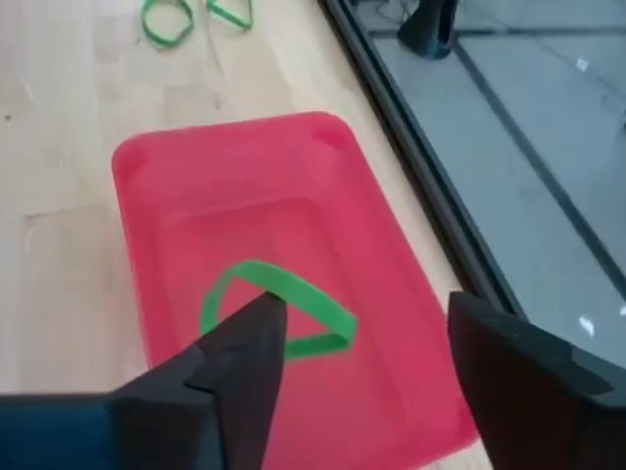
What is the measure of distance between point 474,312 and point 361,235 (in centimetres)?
15.5

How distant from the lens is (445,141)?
5.198ft

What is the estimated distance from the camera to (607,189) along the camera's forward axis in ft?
5.151

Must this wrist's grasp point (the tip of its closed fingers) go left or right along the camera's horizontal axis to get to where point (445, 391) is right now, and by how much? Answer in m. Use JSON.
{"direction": "right", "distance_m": 0.046}

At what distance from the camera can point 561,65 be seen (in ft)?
6.491

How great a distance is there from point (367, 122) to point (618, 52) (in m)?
2.501

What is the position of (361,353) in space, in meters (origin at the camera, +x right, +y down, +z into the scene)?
(0.028, 0.067, 0.239)

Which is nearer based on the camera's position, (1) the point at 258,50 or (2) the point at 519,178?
(1) the point at 258,50

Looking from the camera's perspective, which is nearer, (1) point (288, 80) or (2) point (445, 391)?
(2) point (445, 391)

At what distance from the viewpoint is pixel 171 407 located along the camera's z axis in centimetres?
4.6

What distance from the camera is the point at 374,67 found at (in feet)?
1.165

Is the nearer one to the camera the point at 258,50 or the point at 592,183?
the point at 258,50

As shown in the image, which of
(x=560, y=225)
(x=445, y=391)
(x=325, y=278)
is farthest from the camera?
(x=560, y=225)

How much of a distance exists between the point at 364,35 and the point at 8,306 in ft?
1.078

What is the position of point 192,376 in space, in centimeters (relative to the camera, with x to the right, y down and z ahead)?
(-1.8, 2.1, 6.4)

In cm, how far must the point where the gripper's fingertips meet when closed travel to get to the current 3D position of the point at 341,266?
15.6

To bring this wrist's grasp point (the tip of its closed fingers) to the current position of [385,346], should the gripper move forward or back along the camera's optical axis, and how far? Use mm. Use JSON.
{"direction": "forward", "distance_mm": 128}

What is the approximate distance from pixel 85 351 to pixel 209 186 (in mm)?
110

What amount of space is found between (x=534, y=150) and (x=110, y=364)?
5.762 feet

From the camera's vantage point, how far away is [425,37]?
1.843 metres

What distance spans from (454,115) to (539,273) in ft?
2.333

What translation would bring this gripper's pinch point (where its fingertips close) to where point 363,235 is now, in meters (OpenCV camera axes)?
(0.014, -0.019, 0.134)

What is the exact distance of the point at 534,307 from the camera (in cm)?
125.5

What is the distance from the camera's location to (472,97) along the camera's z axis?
5.741ft

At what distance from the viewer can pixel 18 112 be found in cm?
29.5

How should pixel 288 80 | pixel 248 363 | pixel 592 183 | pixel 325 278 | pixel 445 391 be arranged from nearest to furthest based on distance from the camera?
pixel 248 363, pixel 445 391, pixel 325 278, pixel 288 80, pixel 592 183

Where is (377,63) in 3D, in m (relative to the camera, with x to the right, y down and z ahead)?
(0.054, -0.144, 0.354)
